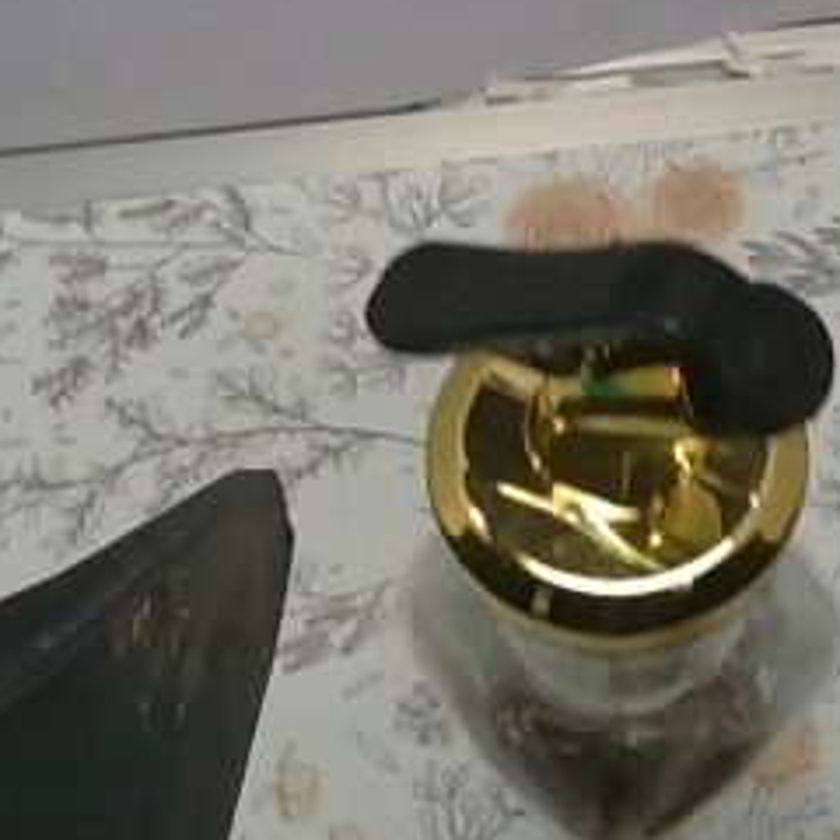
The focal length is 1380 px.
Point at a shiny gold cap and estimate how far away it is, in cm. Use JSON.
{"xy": [621, 523], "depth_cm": 12.1}
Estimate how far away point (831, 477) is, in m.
0.393
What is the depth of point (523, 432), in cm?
12.3
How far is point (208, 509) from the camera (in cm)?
12.6
